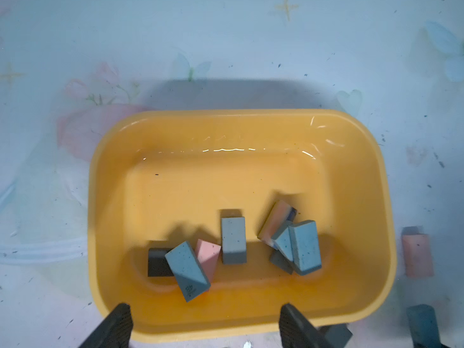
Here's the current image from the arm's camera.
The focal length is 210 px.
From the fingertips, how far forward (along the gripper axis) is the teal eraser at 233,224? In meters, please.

Estimated 0.111 m.

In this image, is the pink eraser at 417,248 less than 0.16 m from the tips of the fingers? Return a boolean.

False

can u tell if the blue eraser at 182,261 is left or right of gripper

I'm going with left.

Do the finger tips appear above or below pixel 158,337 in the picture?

In the picture, the finger tips are above pixel 158,337.

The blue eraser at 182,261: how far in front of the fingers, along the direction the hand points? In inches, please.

Approx. 3.2 in.

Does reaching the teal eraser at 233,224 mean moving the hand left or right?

Right, no doubt.

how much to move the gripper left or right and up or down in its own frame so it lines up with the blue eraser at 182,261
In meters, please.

Move the gripper 0.023 m left and 0.062 m down.

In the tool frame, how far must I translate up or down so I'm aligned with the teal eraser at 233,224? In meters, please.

For the arm to point straight at the teal eraser at 233,224, its up/down shift in the tool frame is 0.047 m down.

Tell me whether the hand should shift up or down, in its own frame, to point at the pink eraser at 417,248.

In the tool frame, pointing straight at the pink eraser at 417,248 requires the gripper to move down.

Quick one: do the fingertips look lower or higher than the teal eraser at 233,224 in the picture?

The fingertips are lower in the picture.

